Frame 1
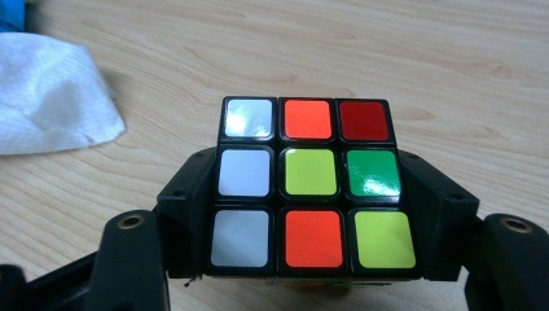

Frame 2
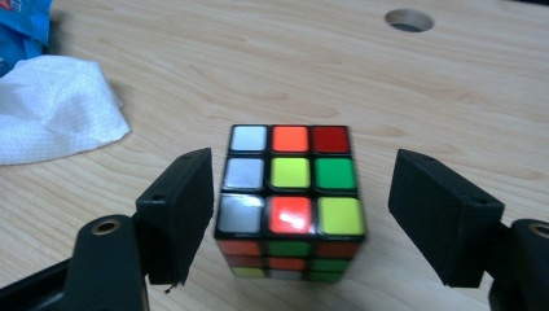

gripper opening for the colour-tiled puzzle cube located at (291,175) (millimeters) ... 44
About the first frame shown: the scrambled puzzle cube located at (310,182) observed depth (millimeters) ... 87
